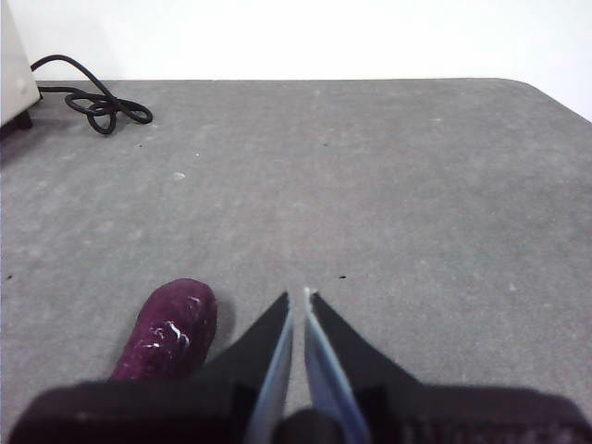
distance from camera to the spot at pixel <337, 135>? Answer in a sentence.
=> The spot at pixel <337, 135> sits 54.6 cm from the camera.
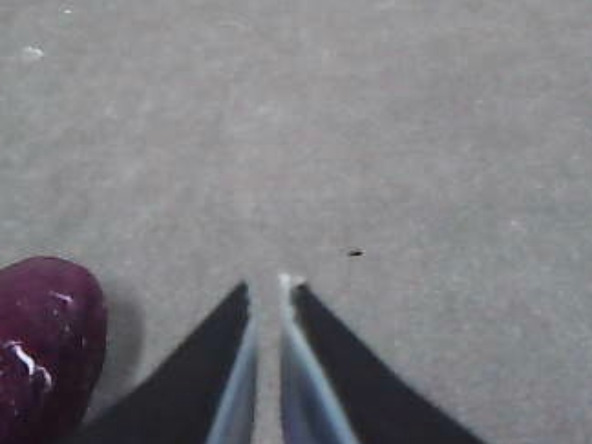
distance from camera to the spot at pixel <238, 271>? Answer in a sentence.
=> The spot at pixel <238, 271> sits 31.4 cm from the camera.
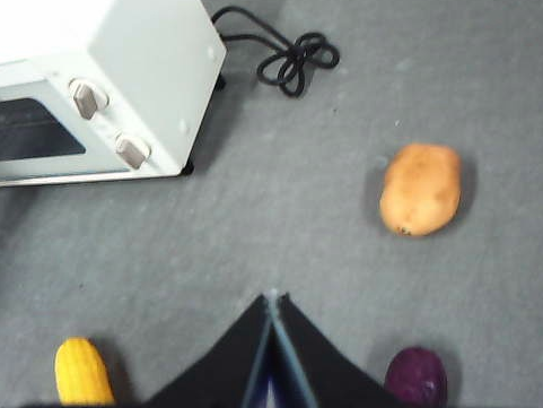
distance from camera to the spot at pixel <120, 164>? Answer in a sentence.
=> The spot at pixel <120, 164> sits 57.6 cm from the camera.
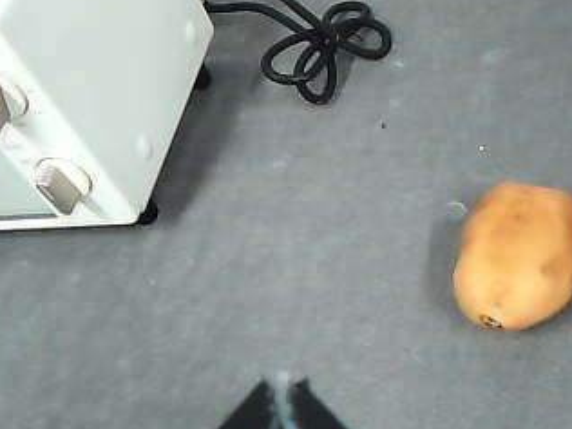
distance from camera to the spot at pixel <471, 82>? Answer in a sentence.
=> The spot at pixel <471, 82> sits 59.3 cm from the camera.
